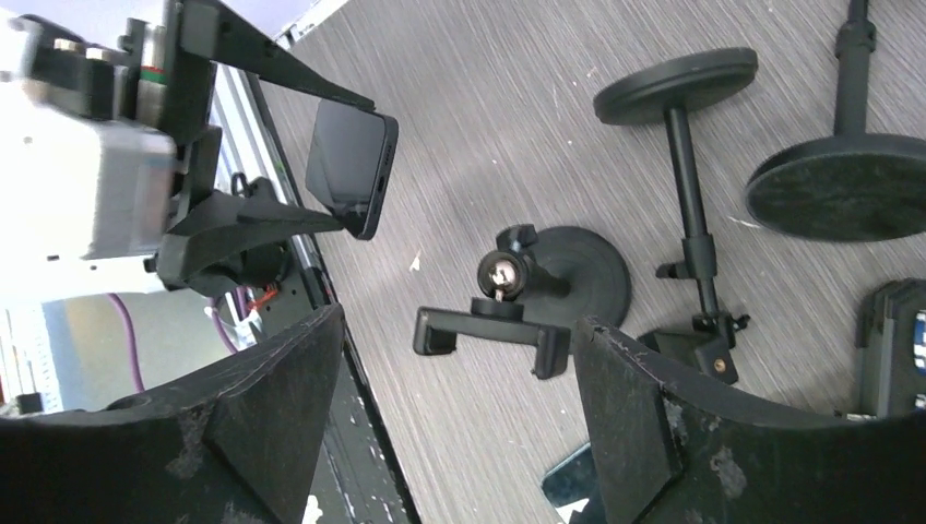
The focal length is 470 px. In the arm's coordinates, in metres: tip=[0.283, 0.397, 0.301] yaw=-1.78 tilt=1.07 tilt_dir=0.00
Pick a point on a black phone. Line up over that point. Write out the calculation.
Black phone: pixel (355, 135)
Where the gripper would land: (515, 321)
Error right in the image ≈ -0.099 m
Error up in the image ≈ 0.110 m
Image right, in the arm's axes = (cos(yaw), sin(yaw)) = (cos(-1.78), sin(-1.78)) = (-0.208, -0.978)
Image up, in the arm's axes = (-sin(yaw), cos(yaw)) = (0.978, -0.208)
Move = error right × image right + error up × image up = -0.099 × (-0.208, -0.978) + 0.110 × (0.978, -0.208) = (0.128, 0.074) m
Target = tip + move = (0.283, 0.397) + (0.128, 0.074) = (0.411, 0.471) m
Length of the move = √(0.128² + 0.074²) = 0.148 m
Lined up before moving (within 0.02 m)? 0.148 ≥ 0.02, so no
